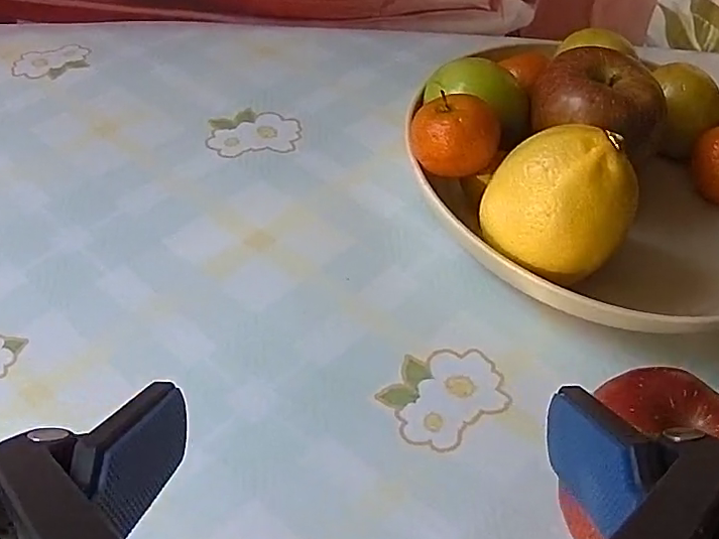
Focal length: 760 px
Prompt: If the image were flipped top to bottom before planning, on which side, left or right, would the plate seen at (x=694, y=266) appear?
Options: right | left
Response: right

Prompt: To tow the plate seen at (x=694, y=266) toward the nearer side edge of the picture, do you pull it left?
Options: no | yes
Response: no

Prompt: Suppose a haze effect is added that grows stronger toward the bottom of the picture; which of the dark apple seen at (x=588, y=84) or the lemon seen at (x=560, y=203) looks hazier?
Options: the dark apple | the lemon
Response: the lemon

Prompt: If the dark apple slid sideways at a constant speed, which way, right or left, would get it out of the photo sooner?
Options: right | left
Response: right

